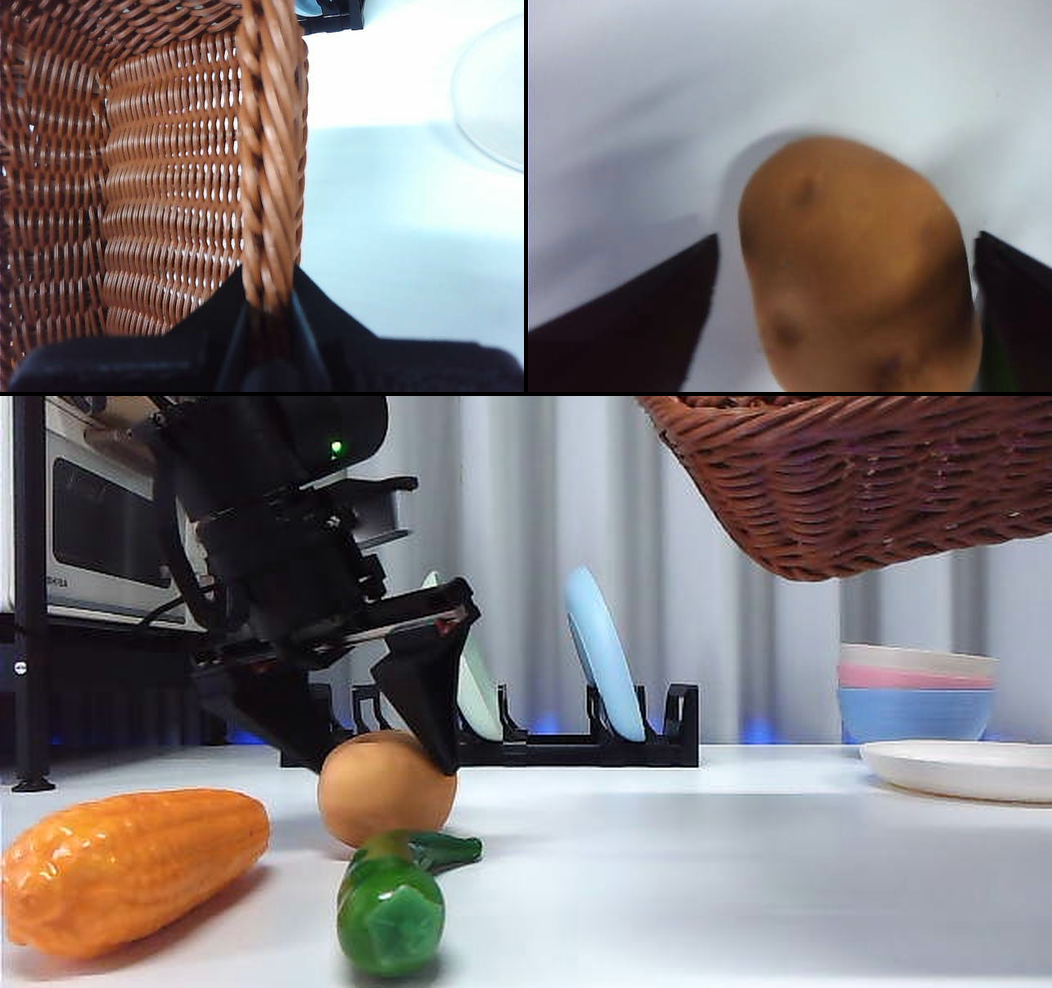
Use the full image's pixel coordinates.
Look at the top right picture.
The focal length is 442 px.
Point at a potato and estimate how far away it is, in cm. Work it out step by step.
Pixel: (855, 265)
Edge pixels: (751, 289), (964, 249)
Size in pixels = √((964 − 751)² + (289 − 249)²) = 217 px
Actual size ≈ 6.1 cm
Distance = focal length × actual size / size in pixels = 442 × 6.1 / 217 = 12.4 cm
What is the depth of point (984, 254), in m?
0.123
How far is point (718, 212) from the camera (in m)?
0.157
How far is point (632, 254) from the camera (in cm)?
15.3
